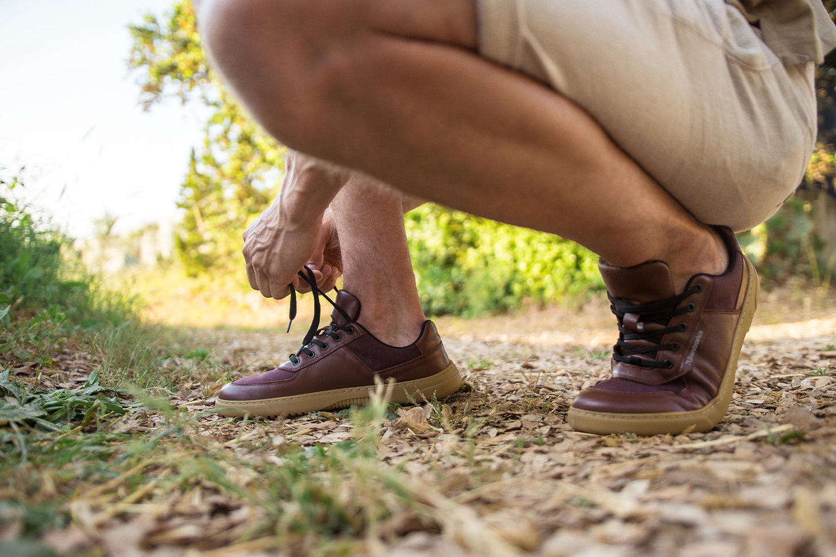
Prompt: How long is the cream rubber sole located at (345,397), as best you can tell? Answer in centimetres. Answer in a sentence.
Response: In real life, the cream rubber sole located at (345,397) is about 28.2 centimetres long.

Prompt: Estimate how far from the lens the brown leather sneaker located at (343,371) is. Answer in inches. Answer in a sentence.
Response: The brown leather sneaker located at (343,371) appears at a camera distance of 28.9 inches.

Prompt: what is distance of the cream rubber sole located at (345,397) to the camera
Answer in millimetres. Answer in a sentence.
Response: The cream rubber sole located at (345,397) lies at roughly 736 millimetres from the camera.

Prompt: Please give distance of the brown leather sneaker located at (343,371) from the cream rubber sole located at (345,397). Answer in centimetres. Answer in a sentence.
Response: The straight-line distance between the brown leather sneaker located at (343,371) and the cream rubber sole located at (345,397) is 3.1 centimetres.

